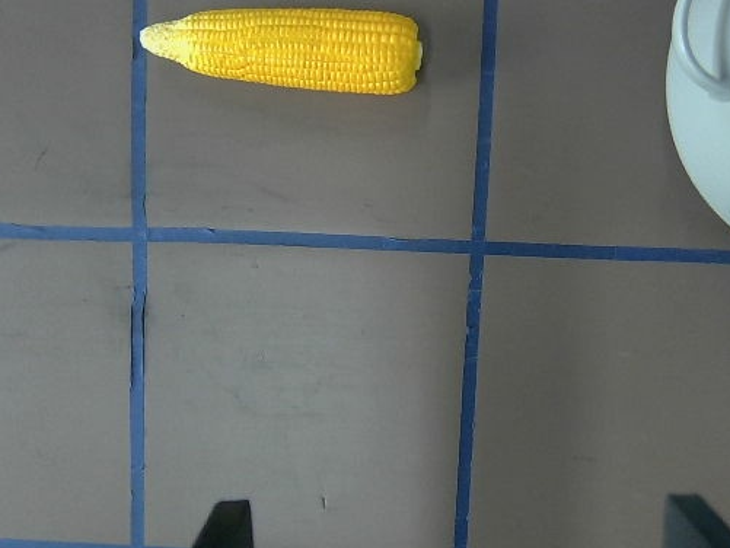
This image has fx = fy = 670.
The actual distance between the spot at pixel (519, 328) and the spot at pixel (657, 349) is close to 10.1 cm.
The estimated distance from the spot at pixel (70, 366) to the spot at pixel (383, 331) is 22.7 cm.
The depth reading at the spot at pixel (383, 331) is 48.3 cm.
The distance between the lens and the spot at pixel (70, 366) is 49.9 cm.
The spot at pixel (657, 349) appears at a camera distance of 47.3 cm.
